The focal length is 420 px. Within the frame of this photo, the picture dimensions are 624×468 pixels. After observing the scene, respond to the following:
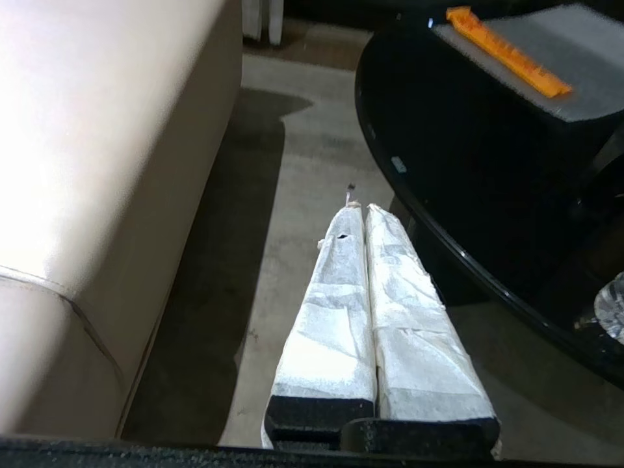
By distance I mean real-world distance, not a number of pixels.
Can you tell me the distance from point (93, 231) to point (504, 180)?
1.471 feet

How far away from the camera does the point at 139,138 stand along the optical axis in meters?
0.477

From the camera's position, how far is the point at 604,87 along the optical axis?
68.1 cm

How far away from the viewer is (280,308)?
836 mm

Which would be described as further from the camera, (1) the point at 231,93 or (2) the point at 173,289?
(1) the point at 231,93

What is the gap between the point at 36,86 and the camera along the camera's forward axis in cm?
50.0

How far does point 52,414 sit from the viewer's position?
0.337 m

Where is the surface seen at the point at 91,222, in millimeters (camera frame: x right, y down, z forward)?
(-207, -10, 400)

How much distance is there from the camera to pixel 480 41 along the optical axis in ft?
2.348

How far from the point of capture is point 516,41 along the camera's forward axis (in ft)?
2.464

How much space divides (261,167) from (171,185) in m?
0.539

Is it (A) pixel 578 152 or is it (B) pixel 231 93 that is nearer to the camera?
(A) pixel 578 152

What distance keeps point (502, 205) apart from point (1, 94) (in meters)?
0.577

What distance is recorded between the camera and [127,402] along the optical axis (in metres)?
0.528

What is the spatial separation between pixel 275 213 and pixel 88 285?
0.640 m

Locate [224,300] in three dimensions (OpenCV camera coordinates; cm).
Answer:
(-17.3, 13.3, 83.4)

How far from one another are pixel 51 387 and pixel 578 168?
0.620 metres

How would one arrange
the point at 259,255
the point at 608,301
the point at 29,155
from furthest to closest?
the point at 259,255 > the point at 29,155 > the point at 608,301

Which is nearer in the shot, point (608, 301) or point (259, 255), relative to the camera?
point (608, 301)

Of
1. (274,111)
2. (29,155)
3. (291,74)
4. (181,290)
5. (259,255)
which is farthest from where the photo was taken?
(291,74)

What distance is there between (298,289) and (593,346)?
581 mm

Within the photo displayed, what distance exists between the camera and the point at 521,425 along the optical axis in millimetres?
734

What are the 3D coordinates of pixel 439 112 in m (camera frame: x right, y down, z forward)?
(0.175, -0.167, 0.576)
